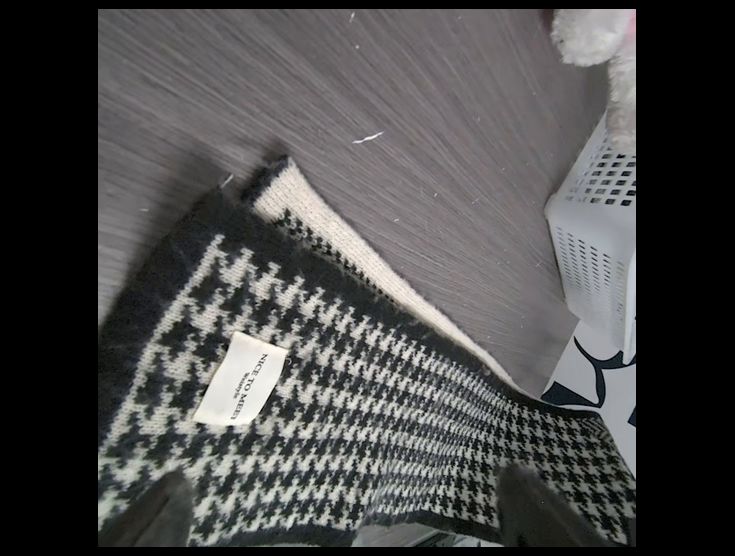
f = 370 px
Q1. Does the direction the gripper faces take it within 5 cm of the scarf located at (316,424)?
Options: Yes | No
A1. No

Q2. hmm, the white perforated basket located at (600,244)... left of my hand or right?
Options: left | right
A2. right

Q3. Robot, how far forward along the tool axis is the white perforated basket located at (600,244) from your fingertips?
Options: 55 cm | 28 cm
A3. 28 cm

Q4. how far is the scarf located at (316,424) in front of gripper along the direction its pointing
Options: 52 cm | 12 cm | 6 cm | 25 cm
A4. 12 cm

